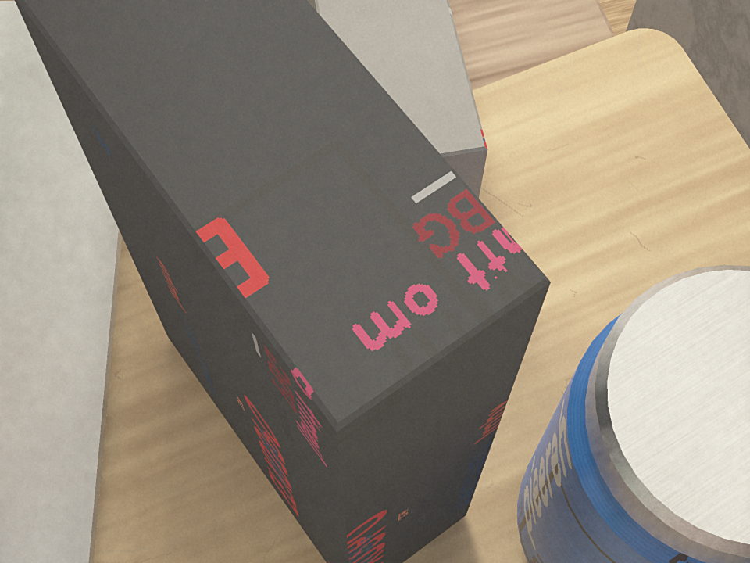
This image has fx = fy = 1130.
The spot at (551, 457) vs the spot at (715, 551): is the first one nearer the camera? (yes/no)
no
Can you measure the spot at (318, 146) to the spot at (626, 536)? Give it in cm.
10.4
How much depth separates the spot at (160, 62) from the spot at (119, 285)? Give it in cm.
16.4
